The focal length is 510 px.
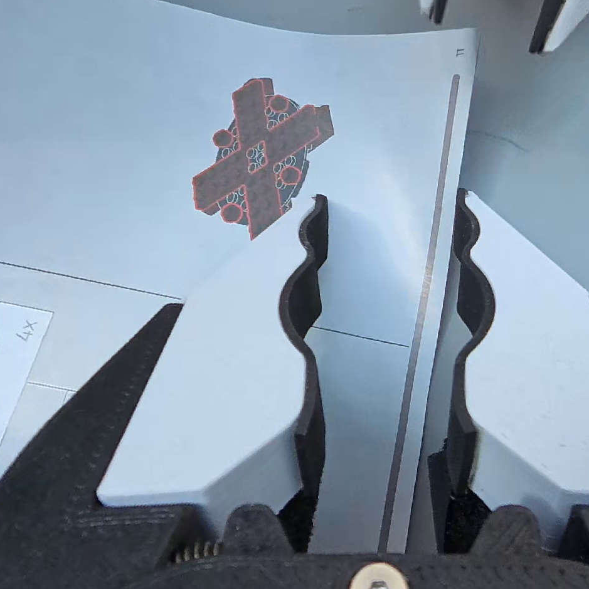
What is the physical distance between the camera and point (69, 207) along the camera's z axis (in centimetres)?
16.2

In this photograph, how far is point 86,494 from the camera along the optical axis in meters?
0.073

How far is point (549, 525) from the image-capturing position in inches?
2.46

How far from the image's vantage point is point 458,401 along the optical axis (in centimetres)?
7.4

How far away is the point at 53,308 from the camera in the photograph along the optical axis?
0.156 metres

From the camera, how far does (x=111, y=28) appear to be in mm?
172

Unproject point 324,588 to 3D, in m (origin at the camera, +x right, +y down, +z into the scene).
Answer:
(0.004, 0.029, 0.054)

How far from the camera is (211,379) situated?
8.5 centimetres

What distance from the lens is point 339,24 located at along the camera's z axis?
0.552ft

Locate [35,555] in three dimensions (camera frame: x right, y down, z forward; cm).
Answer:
(-2.8, 2.9, 6.8)

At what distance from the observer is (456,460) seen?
0.075 meters
